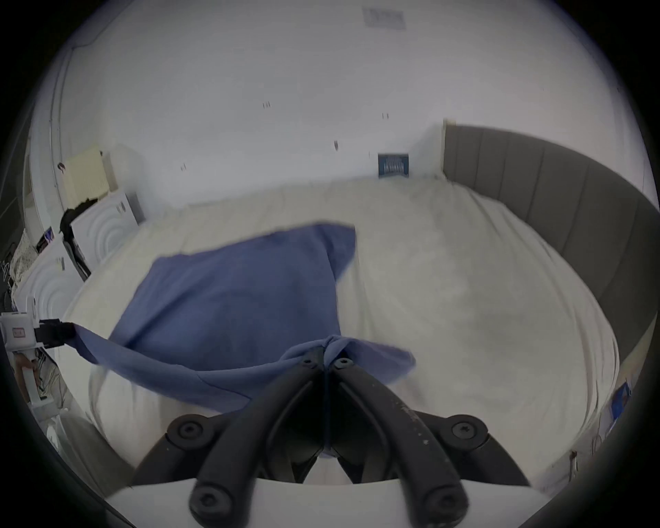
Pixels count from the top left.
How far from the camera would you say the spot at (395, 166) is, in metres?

The depth is 0.970 m.

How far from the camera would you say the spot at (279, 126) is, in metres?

The depth is 0.845 m.

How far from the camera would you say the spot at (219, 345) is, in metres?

The depth is 0.253 m.

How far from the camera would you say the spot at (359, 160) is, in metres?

The depth is 0.964 m.

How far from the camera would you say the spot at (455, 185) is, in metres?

The depth is 0.699 m.

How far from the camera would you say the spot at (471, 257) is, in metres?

The depth is 0.342 m.

